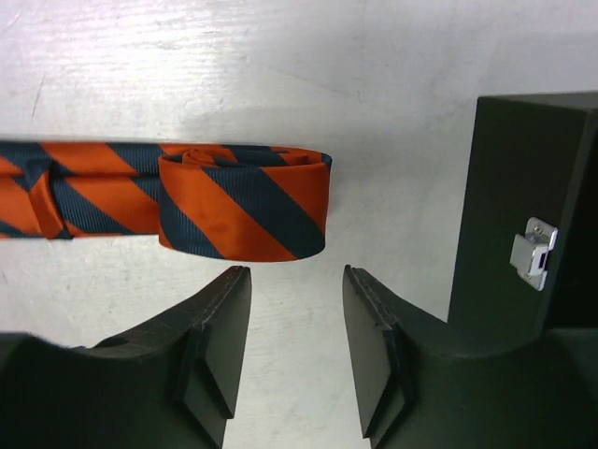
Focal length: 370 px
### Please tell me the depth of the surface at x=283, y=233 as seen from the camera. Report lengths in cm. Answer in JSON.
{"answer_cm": 17.2}

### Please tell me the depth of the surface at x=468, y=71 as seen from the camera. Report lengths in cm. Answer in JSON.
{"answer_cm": 19.9}

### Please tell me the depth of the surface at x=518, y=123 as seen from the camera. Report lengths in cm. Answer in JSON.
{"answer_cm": 17.3}

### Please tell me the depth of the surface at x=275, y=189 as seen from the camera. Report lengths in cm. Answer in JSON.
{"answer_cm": 16.4}

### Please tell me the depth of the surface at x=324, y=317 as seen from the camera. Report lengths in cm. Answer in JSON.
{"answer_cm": 25.3}

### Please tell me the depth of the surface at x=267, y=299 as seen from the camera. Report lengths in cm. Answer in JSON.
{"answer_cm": 24.3}

